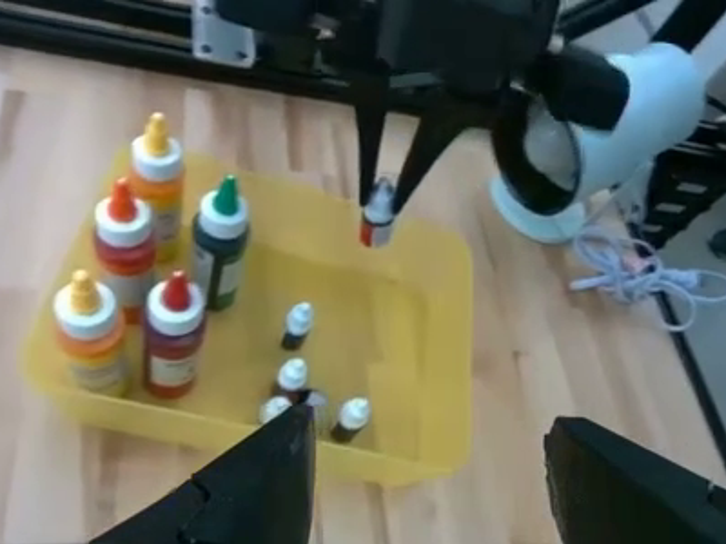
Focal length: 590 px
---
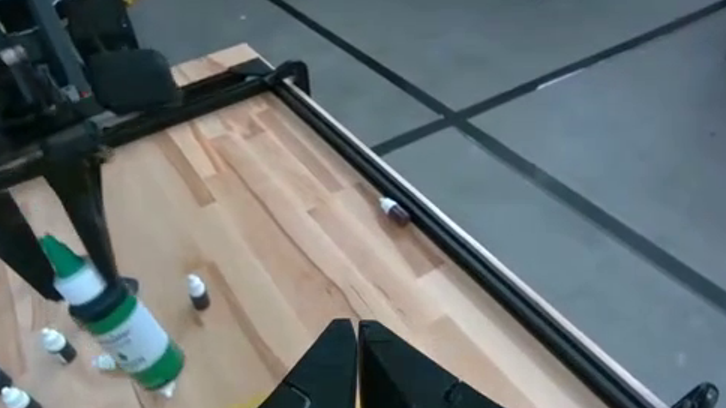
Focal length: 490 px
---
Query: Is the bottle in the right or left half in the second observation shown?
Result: left
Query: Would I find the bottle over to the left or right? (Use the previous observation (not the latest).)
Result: left
